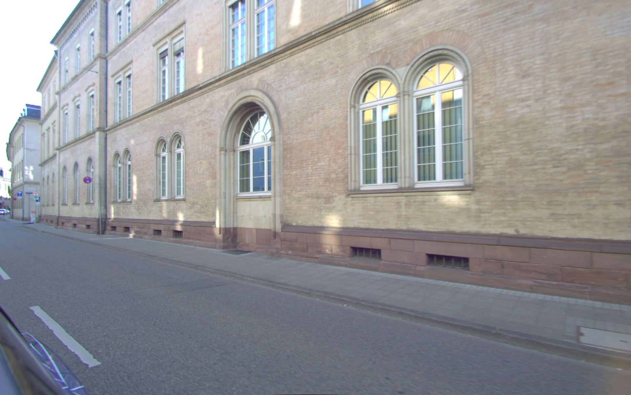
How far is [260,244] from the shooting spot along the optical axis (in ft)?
35.1

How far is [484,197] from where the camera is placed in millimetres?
6016

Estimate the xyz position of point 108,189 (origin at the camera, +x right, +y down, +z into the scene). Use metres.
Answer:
(-11.59, -0.41, 18.84)

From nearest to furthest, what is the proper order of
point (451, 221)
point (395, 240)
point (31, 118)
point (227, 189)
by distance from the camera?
point (451, 221) < point (395, 240) < point (227, 189) < point (31, 118)

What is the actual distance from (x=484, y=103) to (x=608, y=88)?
169cm

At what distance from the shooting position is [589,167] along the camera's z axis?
506 cm

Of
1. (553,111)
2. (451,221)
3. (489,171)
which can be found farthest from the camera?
(451,221)

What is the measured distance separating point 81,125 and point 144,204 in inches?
401

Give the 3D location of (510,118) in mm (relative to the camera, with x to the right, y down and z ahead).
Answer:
(3509, -1319, 5740)

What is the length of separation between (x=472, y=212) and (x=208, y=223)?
29.0 feet

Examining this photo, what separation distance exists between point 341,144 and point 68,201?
77.5ft

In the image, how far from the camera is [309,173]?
882 centimetres

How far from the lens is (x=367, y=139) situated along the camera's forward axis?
27.5 ft

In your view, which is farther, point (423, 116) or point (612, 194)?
point (423, 116)

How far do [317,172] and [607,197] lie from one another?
5677 millimetres

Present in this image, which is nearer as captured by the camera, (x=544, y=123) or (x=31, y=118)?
(x=544, y=123)

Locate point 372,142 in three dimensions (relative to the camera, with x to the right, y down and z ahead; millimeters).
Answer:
(1559, -1333, 8310)

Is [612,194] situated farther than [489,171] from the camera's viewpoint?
No

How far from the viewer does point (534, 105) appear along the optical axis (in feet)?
18.1

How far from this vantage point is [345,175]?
8.01 m

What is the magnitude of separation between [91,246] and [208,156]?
620cm

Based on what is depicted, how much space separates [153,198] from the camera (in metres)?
14.9

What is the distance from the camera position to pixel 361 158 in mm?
7997
